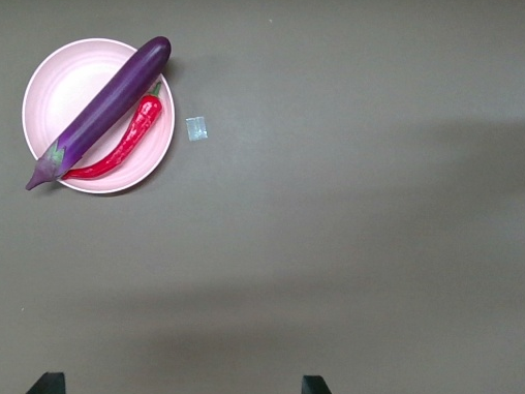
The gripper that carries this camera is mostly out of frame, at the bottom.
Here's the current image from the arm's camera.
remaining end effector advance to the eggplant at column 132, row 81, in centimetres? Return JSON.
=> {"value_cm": 34.4}
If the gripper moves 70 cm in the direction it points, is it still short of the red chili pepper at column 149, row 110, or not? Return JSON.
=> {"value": false}
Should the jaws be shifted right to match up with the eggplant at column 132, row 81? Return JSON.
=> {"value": false}
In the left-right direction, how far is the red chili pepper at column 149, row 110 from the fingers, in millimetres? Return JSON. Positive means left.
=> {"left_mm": 70}
